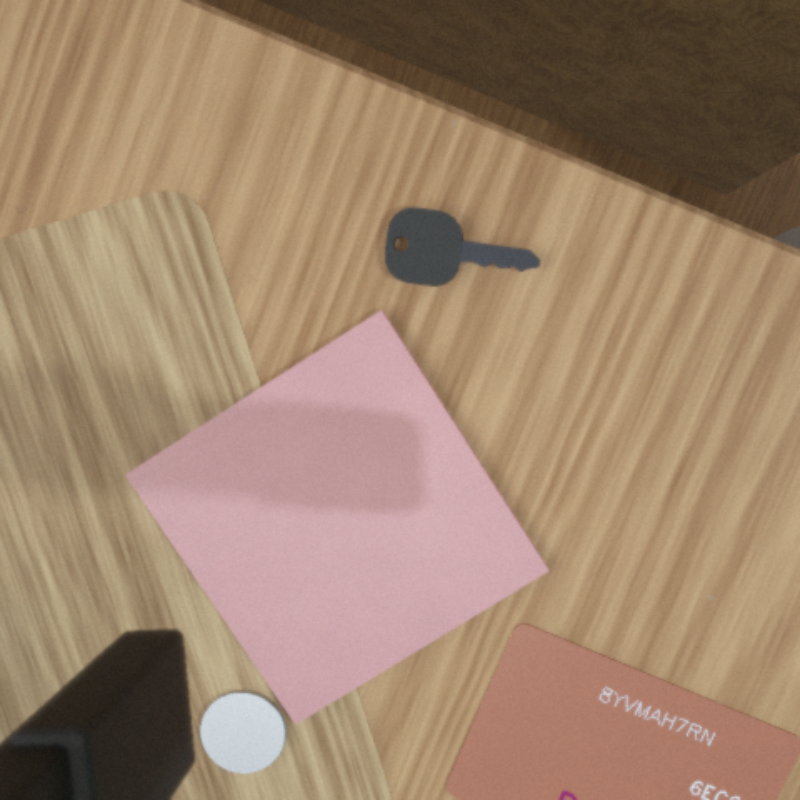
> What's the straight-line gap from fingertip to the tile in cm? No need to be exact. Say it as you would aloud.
twelve centimetres
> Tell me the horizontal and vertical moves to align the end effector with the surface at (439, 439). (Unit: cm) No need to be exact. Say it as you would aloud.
left: two centimetres / up: two centimetres
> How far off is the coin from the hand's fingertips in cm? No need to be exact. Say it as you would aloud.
fifteen centimetres
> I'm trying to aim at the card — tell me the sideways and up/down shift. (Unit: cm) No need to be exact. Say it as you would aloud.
right: two centimetres / down: seven centimetres
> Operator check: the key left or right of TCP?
left
